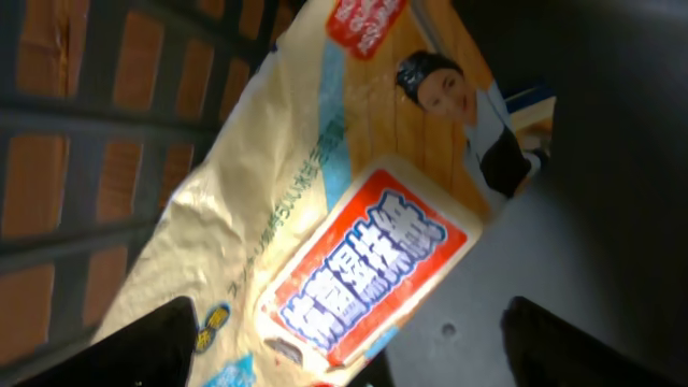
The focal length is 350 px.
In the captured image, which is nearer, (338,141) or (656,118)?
(338,141)

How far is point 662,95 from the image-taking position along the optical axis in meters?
0.153

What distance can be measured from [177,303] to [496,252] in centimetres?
14.7

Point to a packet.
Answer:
(355, 215)

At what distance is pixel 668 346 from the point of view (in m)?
0.162

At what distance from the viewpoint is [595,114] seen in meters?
0.160

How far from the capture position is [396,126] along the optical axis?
0.117 m

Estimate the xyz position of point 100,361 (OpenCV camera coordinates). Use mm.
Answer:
(-46, 31, 65)

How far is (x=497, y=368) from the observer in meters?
0.182

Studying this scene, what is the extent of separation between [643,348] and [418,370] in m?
0.108

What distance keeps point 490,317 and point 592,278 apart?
52mm

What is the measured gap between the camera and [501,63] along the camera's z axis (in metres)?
0.168

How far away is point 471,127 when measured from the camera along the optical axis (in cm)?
11.7

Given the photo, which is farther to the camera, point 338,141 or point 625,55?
point 625,55

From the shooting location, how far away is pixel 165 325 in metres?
0.083

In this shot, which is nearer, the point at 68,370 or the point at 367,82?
the point at 68,370

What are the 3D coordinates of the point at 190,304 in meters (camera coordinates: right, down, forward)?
(-0.043, 0.031, 0.097)
